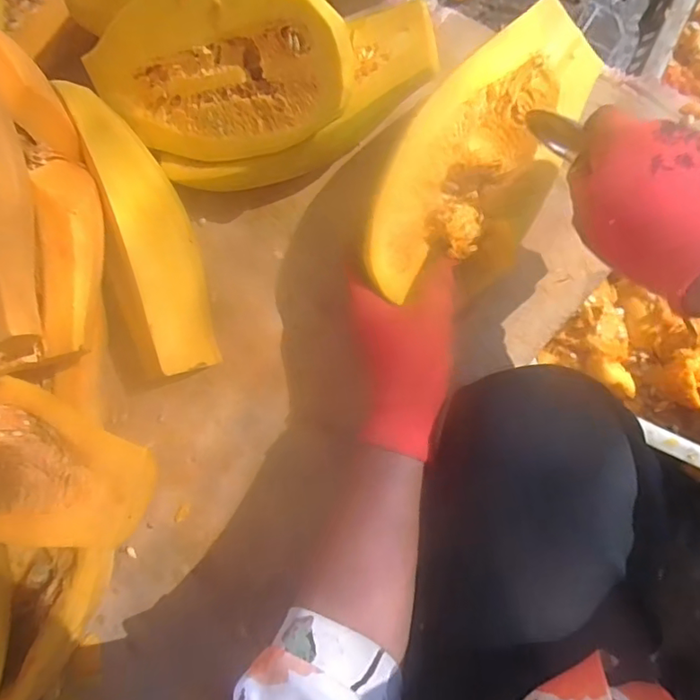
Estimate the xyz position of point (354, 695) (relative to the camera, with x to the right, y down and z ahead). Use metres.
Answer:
(0.002, 0.184, 0.283)

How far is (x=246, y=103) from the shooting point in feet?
1.20

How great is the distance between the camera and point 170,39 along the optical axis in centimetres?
36.3

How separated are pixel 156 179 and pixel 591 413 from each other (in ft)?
1.11

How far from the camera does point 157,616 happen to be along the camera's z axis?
46.5cm

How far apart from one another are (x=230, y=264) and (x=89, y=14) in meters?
0.21

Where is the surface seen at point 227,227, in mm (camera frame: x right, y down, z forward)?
(-106, -106, 460)

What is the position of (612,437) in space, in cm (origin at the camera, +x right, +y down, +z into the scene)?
(14.4, 4.8, 29.3)

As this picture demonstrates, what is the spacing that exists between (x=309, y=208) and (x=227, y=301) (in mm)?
105

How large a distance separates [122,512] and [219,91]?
29.3 centimetres

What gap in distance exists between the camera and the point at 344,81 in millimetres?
321

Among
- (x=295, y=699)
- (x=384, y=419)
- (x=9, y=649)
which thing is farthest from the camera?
(x=9, y=649)

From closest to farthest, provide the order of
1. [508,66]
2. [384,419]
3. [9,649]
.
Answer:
1. [384,419]
2. [508,66]
3. [9,649]

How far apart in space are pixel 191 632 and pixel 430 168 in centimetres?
41.9

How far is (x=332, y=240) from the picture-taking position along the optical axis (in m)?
0.45

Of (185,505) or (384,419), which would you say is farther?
(185,505)

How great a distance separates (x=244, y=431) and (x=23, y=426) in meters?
0.16

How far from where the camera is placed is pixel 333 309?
0.45 meters

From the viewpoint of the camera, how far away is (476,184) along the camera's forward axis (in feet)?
1.32

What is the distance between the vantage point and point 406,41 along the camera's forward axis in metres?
0.37

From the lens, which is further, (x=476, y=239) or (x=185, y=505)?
(x=185, y=505)

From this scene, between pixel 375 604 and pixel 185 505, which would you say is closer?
pixel 375 604

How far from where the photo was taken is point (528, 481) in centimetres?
29.0
